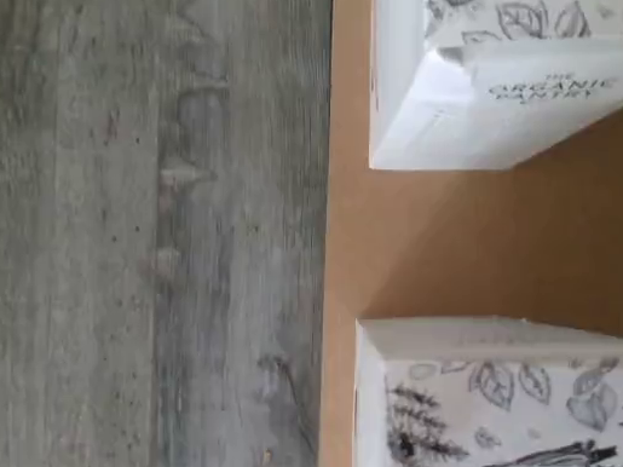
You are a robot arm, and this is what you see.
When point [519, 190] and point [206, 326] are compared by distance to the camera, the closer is point [519, 190].
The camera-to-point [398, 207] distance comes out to thirty-four centimetres.
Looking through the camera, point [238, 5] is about forty-one centimetres away.
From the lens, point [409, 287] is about thirty-three centimetres away.
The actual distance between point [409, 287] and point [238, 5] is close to nineteen centimetres.
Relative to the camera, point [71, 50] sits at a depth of forty-one centimetres.
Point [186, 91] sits forty-one centimetres from the camera.
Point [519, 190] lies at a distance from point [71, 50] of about twenty-five centimetres.
